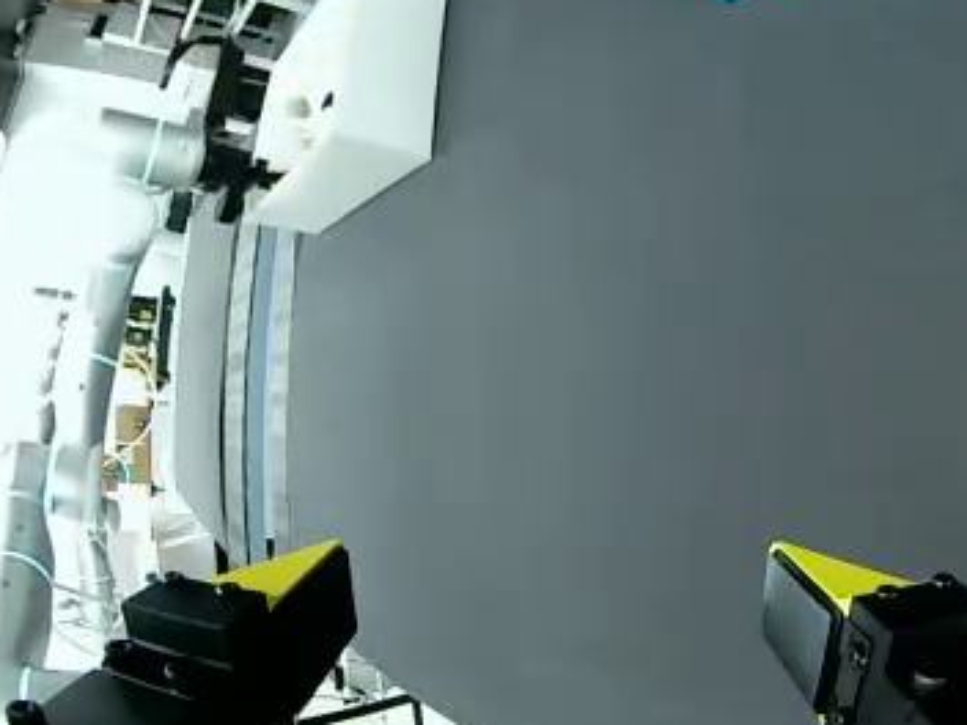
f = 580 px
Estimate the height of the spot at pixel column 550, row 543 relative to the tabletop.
Its height is 0.000 m.

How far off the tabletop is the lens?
It's 0.350 m up.

